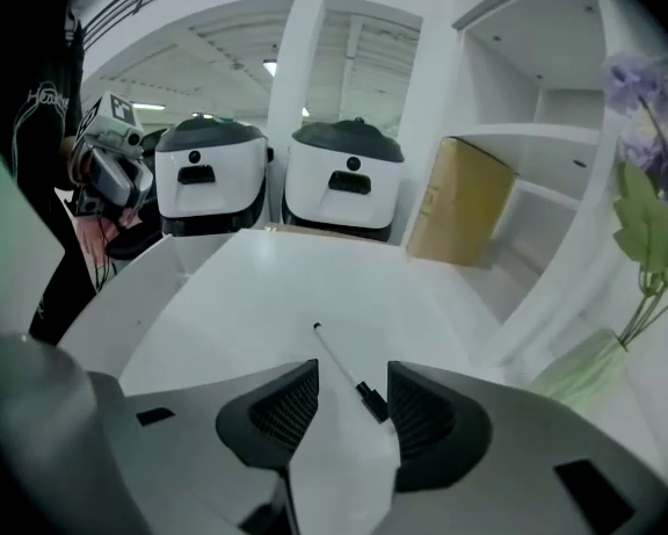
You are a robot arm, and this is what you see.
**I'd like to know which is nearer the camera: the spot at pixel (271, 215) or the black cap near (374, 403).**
black cap near (374, 403)

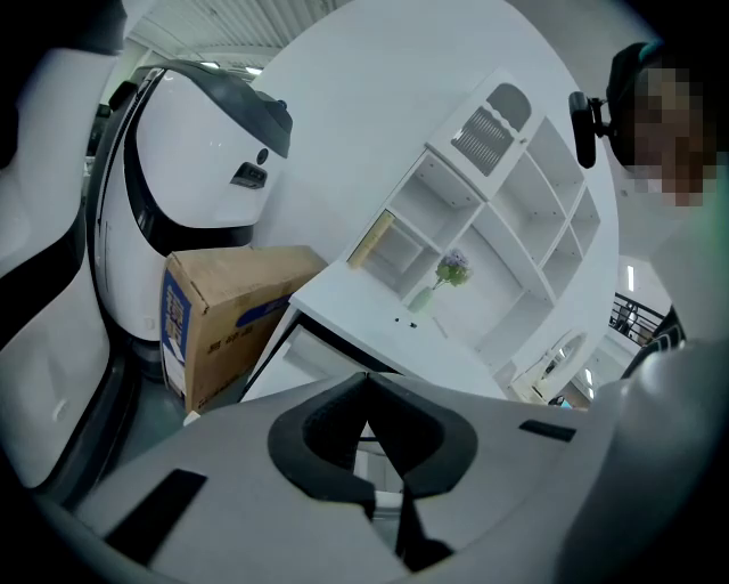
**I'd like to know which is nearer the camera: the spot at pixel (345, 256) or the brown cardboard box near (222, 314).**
brown cardboard box near (222, 314)

